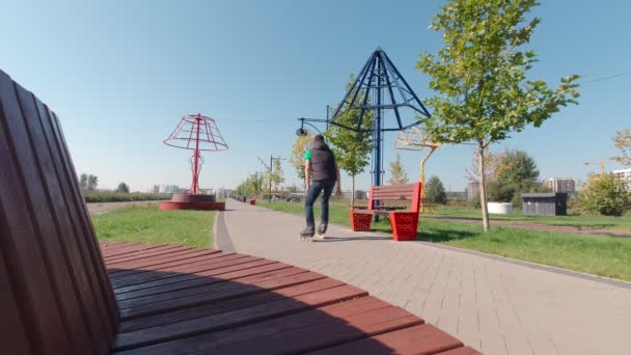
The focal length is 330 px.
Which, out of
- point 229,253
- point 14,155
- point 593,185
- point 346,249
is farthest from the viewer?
point 593,185

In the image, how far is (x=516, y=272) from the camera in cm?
391

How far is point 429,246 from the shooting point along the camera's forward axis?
5.70 m

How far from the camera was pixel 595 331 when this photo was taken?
2.24 metres

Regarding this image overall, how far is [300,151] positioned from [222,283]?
103ft

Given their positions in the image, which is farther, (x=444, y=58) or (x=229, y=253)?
(x=444, y=58)

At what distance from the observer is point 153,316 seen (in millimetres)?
1397

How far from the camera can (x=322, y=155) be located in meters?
6.00

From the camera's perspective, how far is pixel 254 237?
6.93 metres

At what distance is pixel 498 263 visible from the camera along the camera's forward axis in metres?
4.44

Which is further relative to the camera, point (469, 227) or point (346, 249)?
point (469, 227)

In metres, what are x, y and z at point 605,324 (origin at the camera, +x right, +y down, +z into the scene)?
(2.09, 1.06, 2.37)

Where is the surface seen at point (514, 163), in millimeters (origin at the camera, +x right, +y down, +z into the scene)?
(23849, -1681, 39375)

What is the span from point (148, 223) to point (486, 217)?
8.61 metres

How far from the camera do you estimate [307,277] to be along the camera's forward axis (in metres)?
1.83

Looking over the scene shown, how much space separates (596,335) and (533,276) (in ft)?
5.44

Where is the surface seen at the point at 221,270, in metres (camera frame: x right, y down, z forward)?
(-0.59, 0.58, 2.06)

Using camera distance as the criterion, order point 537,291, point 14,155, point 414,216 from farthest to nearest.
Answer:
point 414,216, point 537,291, point 14,155

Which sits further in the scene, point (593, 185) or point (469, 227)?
point (593, 185)

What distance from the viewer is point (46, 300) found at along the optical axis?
29.9 inches

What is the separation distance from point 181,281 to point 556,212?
24274 mm

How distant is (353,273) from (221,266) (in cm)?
200

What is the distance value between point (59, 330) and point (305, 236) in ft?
18.5
